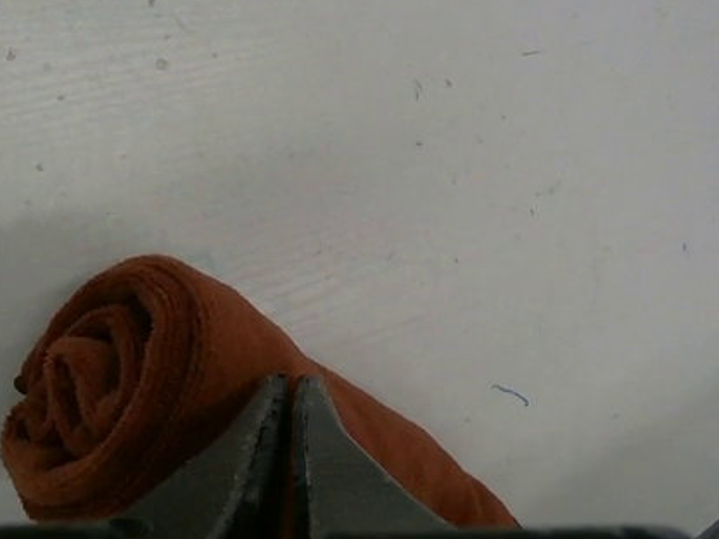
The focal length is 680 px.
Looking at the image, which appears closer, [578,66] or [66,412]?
[66,412]

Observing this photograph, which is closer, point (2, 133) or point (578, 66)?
point (2, 133)

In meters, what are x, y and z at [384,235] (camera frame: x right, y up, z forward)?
(0.009, 0.012, 0.250)

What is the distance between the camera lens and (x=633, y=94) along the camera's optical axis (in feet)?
1.055

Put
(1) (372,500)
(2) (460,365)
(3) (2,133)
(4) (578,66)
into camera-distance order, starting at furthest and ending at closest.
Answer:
(4) (578,66), (2) (460,365), (3) (2,133), (1) (372,500)

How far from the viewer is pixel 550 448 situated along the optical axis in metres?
0.308

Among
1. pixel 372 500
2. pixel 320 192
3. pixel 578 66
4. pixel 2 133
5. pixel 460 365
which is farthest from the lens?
pixel 578 66

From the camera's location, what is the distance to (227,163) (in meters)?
0.215

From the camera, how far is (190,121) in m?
0.207

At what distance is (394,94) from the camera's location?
248 millimetres

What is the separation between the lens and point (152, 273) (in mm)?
142

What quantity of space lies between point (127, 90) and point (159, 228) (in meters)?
0.042

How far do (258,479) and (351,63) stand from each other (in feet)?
0.591

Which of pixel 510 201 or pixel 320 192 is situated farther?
pixel 510 201

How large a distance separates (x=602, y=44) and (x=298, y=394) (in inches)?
9.82

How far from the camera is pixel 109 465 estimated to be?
120 mm

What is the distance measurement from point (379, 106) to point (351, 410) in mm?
124

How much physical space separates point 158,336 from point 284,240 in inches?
3.95

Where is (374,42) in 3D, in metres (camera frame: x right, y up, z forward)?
(0.005, 0.081, 0.241)

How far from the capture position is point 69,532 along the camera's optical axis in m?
0.033

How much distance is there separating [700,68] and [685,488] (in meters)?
0.223

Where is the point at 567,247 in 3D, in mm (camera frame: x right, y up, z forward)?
(93, 10, 304)

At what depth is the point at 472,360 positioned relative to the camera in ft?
0.912
